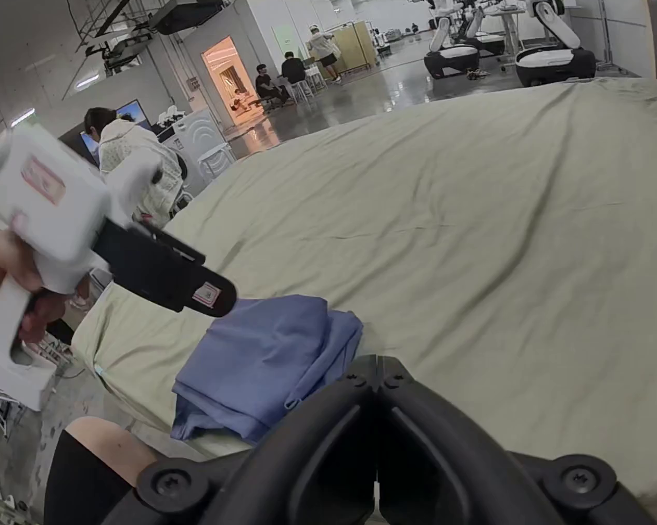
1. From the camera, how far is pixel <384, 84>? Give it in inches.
164.7 in
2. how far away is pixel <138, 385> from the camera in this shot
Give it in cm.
43.8 cm
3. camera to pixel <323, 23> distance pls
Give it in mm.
6298 mm
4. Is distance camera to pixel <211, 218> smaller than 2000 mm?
Yes
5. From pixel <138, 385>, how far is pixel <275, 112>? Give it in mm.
6819 mm
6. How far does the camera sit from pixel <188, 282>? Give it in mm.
221 mm
